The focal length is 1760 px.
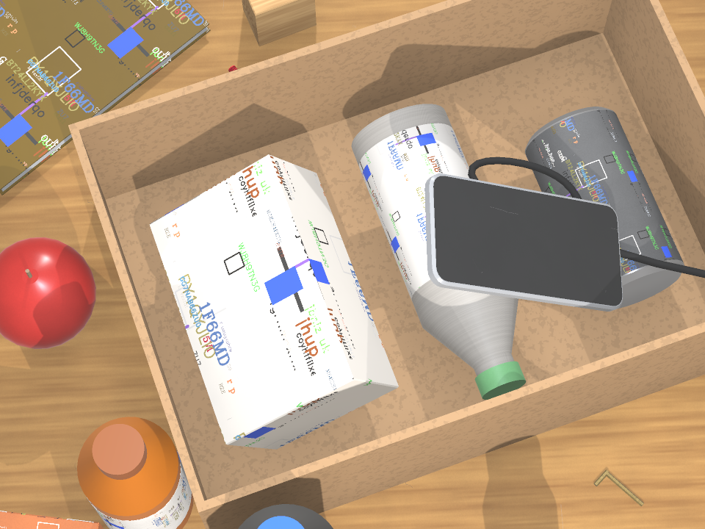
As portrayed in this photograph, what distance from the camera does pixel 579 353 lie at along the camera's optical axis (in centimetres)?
116.6

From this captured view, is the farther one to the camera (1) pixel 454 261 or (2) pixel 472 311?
(2) pixel 472 311

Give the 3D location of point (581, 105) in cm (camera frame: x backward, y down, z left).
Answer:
(-122.7, -11.1, -16.0)

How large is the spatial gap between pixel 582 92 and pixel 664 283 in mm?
160

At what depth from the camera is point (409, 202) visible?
3.723 feet

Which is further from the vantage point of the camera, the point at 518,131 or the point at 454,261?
the point at 518,131

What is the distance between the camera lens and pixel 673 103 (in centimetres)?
114.7

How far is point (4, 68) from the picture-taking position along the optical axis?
1232 mm

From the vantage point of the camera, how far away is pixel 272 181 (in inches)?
43.40

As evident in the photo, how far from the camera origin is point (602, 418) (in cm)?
115.4

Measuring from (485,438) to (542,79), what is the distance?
276mm

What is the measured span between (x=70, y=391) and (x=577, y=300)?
1.118 ft

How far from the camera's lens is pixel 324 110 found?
1199 millimetres

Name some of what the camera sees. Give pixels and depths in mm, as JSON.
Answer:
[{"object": "bottle", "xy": [399, 208], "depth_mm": 1138}]

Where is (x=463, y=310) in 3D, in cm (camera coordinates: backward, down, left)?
(-111.2, 2.9, -7.0)

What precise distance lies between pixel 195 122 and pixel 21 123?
0.147 metres

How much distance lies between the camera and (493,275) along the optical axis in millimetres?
1051

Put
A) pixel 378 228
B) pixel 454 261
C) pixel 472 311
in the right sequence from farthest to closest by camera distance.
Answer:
pixel 378 228
pixel 472 311
pixel 454 261
